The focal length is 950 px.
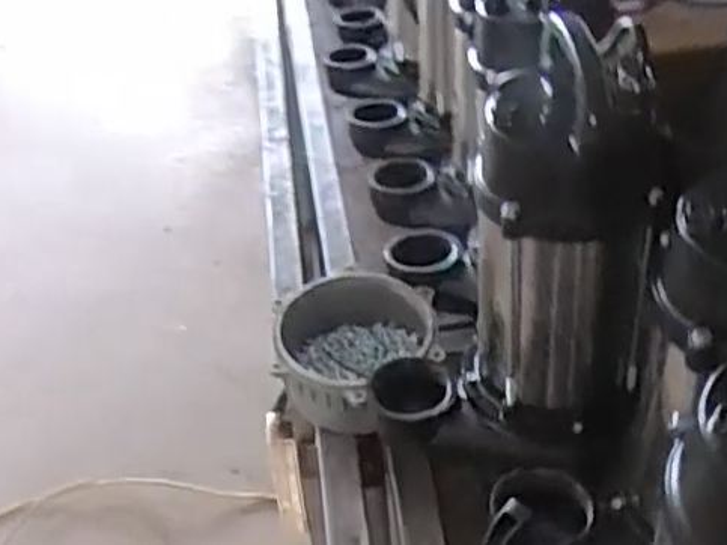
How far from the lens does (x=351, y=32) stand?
4.947ft

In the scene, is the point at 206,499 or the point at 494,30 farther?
the point at 206,499

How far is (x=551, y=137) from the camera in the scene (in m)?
0.659

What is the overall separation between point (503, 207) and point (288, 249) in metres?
0.577

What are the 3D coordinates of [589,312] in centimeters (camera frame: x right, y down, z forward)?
(16.2, 2.9, 68.5)

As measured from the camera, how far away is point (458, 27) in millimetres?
959

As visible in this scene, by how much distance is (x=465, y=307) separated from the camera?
0.964 meters

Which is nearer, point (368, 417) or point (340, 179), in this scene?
point (368, 417)

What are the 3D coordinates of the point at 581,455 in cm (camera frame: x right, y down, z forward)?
(17.2, 14.4, 75.2)

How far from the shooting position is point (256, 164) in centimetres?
286.5

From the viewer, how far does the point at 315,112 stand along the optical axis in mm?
1482

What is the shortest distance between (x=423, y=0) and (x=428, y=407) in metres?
0.545

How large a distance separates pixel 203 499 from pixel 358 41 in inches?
37.35

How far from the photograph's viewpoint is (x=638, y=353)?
0.699 metres

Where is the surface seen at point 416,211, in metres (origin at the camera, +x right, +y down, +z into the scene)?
(0.060, -0.069, 1.077)

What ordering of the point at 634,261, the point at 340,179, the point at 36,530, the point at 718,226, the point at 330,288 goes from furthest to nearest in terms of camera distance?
1. the point at 36,530
2. the point at 340,179
3. the point at 330,288
4. the point at 634,261
5. the point at 718,226

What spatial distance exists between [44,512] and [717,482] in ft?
6.224

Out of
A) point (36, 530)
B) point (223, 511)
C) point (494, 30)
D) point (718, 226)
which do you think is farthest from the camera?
point (36, 530)

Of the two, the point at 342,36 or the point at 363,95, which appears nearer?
the point at 363,95

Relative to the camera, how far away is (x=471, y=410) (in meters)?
0.787

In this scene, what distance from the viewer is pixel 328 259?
1.145 meters

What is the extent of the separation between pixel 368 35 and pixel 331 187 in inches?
10.27

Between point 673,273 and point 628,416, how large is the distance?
0.685 ft
